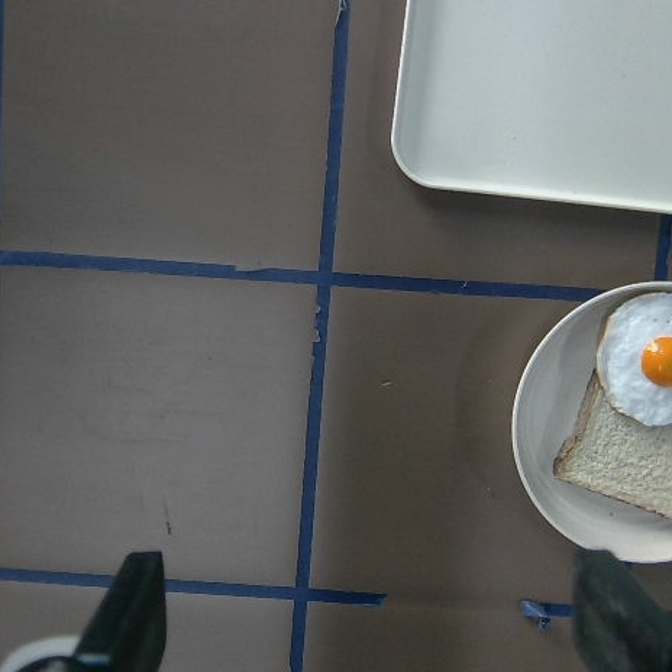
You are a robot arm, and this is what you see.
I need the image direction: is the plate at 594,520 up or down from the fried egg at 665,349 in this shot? down
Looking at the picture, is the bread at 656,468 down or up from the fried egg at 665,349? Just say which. down
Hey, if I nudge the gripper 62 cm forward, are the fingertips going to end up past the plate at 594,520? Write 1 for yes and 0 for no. 1
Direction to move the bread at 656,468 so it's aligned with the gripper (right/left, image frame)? left
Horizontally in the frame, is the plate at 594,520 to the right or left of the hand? right
